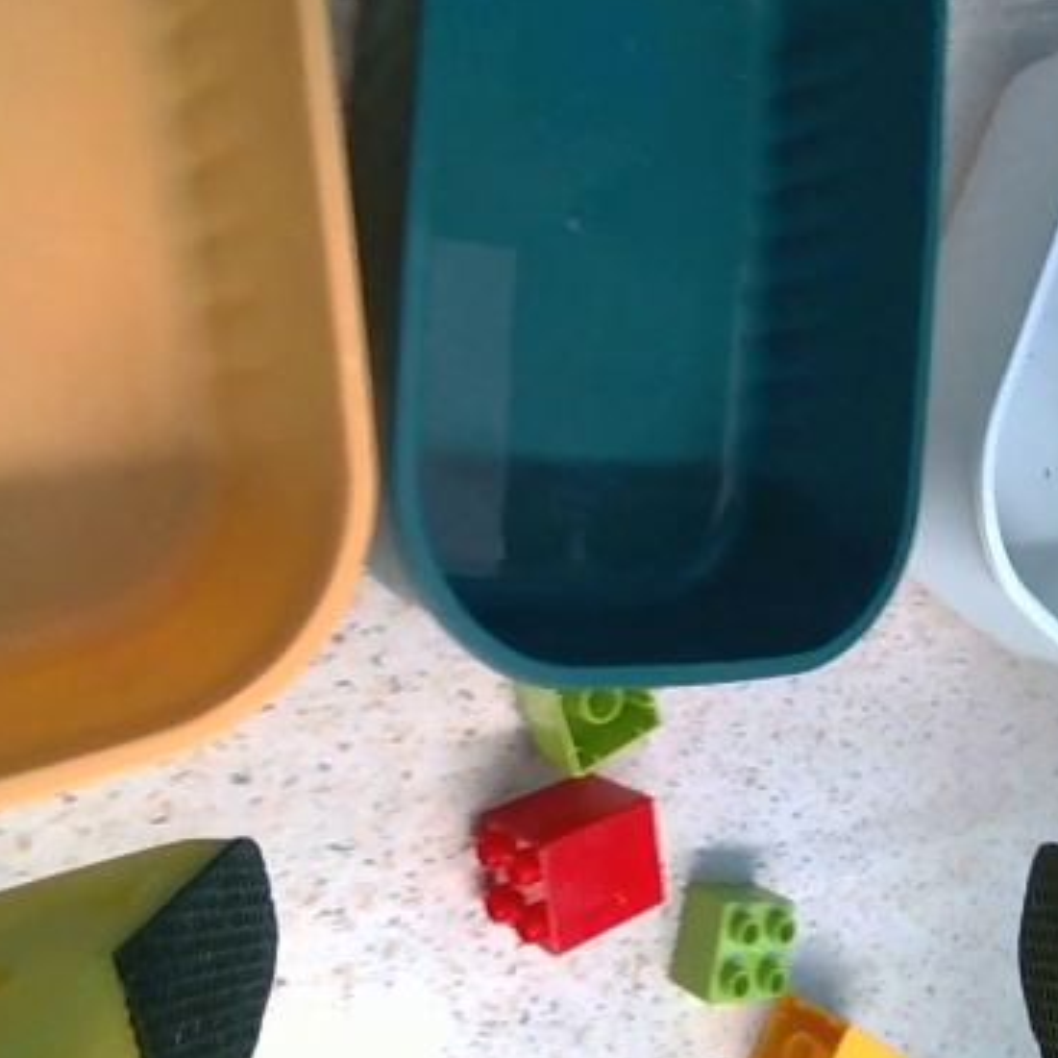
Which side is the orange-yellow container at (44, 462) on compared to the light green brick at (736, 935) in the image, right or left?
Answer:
left
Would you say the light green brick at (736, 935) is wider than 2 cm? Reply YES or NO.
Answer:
YES
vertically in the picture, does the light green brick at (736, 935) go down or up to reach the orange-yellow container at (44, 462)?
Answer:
up
